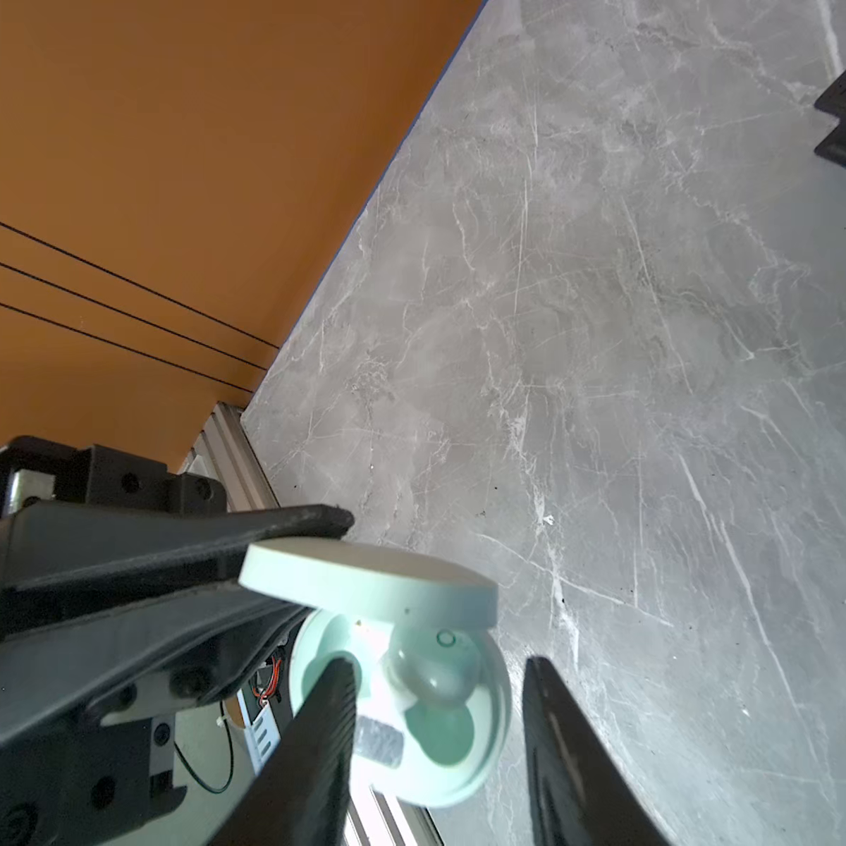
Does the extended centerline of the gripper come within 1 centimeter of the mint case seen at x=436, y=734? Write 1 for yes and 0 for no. 0
